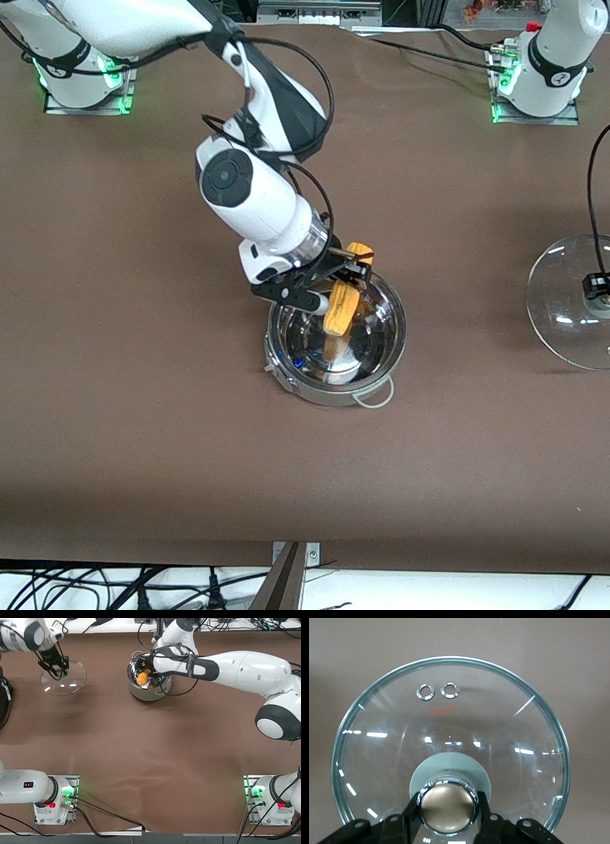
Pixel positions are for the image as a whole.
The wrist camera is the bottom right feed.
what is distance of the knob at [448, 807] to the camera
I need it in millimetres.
About 130 millimetres from the camera.
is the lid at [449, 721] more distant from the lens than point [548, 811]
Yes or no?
Yes.
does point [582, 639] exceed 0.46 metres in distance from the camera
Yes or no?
No.
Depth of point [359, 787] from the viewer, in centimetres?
20.6 centimetres, roughly.
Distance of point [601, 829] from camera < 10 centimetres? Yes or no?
No.
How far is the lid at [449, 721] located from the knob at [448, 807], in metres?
Roughly 0.181 metres.
